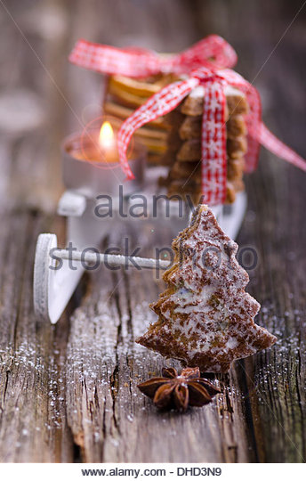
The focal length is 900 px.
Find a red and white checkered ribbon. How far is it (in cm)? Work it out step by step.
Position in the image: (151, 58)
Endpoints: (69, 60), (235, 56)
Apparent size = sqrt((235 - 69)^2 + (60 - 56)^2) = 166 px
Physical size ≈ 8.3 cm
Depth = focal length * physical size / apparent size = 900 * 8.3 / 166 = 45.0 cm
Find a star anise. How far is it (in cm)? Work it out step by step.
Position in the image: (179, 389)
Endpoints: (139, 388), (219, 390)
Apparent size = sqrt((219 - 139)^2 + (390 - 388)^2) = 80 px
Physical size ≈ 3.0 cm
Depth = focal length * physical size / apparent size = 900 * 3.0 / 80 = 33.8 cm
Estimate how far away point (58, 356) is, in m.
0.37
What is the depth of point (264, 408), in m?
0.34
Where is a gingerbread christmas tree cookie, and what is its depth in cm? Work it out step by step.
Position in the image: (205, 301)
Endpoints: (200, 205), (209, 370)
Apparent size = sqrt((209 - 200)^2 + (370 - 205)^2) = 165 px
Physical size ≈ 6.4 cm
Depth = focal length * physical size / apparent size = 900 * 6.4 / 165 = 34.9 cm
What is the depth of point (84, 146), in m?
0.42
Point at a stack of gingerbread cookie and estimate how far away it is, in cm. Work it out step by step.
Position in the image: (181, 132)
Endpoints: (108, 84), (241, 173)
Apparent size = sqrt((241 - 108)^2 + (173 - 84)^2) = 160 px
Physical size ≈ 7.4 cm
Depth = focal length * physical size / apparent size = 900 * 7.4 / 160 = 41.6 cm
